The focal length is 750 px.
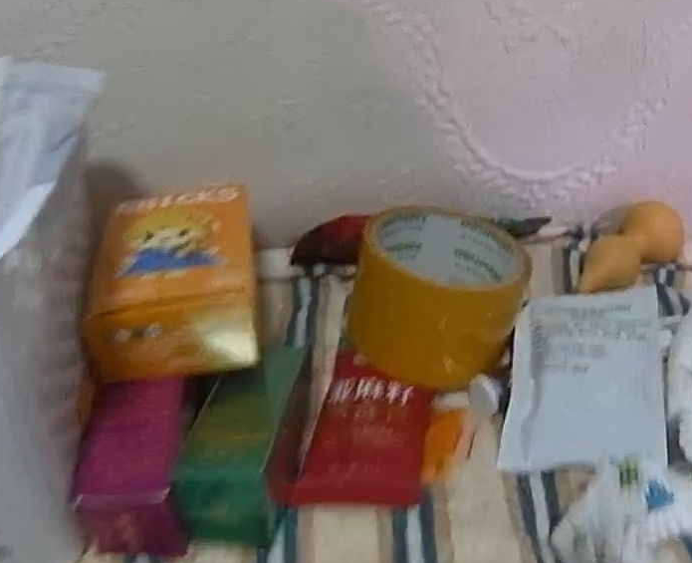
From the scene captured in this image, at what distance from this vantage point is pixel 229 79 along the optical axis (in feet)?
1.404

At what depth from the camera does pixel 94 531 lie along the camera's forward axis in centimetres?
29.1

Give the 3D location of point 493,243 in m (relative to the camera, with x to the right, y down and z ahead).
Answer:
(0.082, -0.022, 0.413)

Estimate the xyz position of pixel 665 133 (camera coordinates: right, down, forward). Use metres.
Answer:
(0.202, -0.101, 0.444)

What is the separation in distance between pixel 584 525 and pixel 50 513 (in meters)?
0.217

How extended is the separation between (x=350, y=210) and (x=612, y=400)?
19.7 centimetres

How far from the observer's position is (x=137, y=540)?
0.962 feet

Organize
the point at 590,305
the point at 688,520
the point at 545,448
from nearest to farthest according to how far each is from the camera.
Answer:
the point at 688,520 → the point at 545,448 → the point at 590,305

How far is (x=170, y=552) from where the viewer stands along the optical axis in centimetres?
29.7

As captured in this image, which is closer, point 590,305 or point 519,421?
point 519,421

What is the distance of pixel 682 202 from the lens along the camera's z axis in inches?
18.11

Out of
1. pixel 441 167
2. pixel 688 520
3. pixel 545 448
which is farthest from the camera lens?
pixel 441 167

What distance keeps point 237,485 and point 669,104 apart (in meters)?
0.351

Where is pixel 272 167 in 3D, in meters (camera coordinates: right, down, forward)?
(-0.044, -0.069, 0.447)

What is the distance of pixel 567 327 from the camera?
384 millimetres

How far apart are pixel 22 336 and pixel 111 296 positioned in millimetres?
84

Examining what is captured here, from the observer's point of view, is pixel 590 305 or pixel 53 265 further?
pixel 590 305

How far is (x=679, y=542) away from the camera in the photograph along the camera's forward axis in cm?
27.0

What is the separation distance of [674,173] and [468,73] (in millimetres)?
150

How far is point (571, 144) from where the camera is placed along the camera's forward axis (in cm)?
44.7

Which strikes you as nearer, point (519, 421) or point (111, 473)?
point (111, 473)

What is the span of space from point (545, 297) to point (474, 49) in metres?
0.153

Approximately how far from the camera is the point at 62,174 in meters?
0.274
